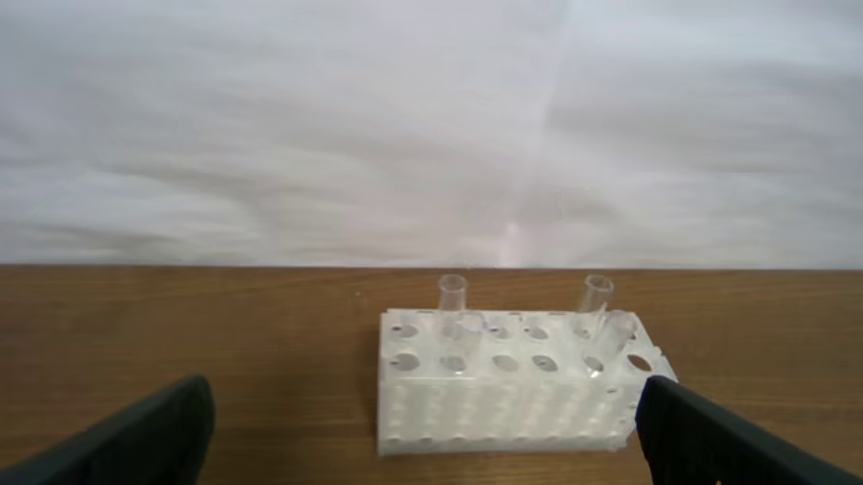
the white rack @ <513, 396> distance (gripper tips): 8.0 in
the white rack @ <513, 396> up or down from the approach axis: down
